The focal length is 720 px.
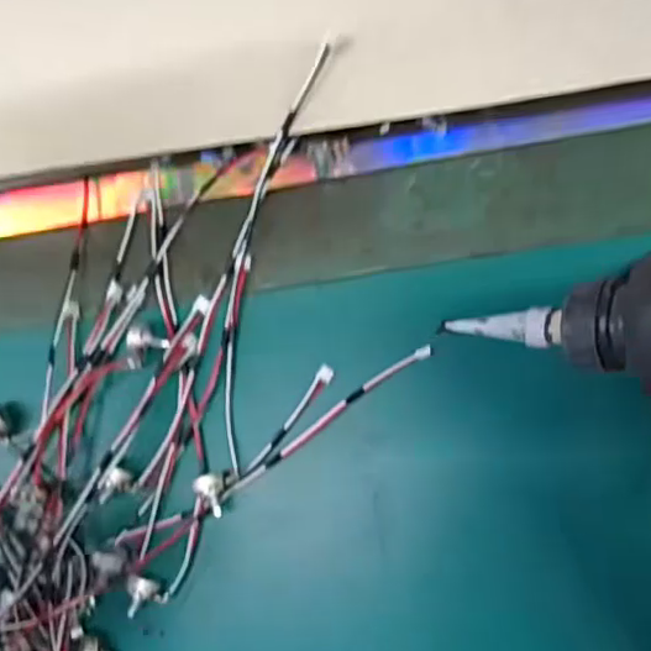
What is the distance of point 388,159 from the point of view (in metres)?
0.362

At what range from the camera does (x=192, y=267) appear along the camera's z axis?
1.186 feet

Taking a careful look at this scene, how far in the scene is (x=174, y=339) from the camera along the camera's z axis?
1.150 ft

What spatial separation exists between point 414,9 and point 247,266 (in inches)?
5.21

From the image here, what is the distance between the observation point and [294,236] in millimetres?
357

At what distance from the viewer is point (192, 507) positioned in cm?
33.8

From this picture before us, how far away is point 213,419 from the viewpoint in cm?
34.5

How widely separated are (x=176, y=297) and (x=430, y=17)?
0.554ft

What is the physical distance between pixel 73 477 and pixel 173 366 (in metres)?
0.077

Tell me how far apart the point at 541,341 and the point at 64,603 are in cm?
24.3

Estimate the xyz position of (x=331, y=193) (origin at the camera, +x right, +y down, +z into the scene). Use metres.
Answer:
(0.002, -0.060, 0.357)

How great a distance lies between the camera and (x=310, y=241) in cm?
35.6

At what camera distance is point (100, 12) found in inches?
13.88

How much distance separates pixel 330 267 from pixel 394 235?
1.33 inches

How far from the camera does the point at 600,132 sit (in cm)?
34.4

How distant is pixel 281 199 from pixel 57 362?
135mm

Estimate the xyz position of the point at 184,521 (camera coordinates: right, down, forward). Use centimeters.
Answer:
(-6.9, 9.7, 33.6)

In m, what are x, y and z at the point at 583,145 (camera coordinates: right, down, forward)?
(0.116, -0.078, 0.345)
